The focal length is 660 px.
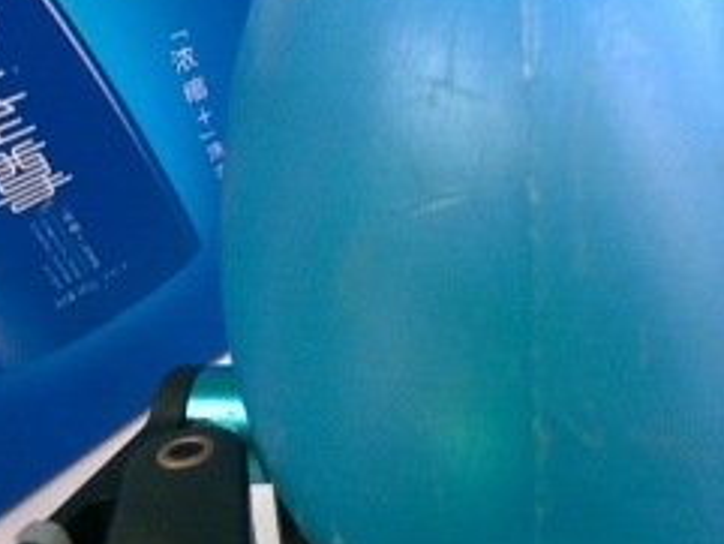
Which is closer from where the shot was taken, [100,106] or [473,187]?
[473,187]

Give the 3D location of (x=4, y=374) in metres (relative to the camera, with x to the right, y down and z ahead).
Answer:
(-0.099, 0.029, 0.196)

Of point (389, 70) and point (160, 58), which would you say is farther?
point (160, 58)

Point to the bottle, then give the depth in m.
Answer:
[536, 275], 0.049 m

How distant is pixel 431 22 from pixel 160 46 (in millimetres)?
151

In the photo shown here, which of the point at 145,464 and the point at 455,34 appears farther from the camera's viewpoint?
the point at 145,464

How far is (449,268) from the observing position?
2.00 inches

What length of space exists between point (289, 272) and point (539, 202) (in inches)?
0.90

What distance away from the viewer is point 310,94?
55 mm

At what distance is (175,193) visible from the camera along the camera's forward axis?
205 mm

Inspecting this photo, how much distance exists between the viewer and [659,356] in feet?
0.16

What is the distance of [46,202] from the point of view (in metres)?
0.18

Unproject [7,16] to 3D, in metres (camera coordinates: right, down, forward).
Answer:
(-0.078, -0.057, 0.158)

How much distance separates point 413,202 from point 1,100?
0.481 ft

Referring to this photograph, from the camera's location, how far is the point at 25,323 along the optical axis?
193mm

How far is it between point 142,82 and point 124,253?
0.05m

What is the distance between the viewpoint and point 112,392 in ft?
0.73

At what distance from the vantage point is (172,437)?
79mm
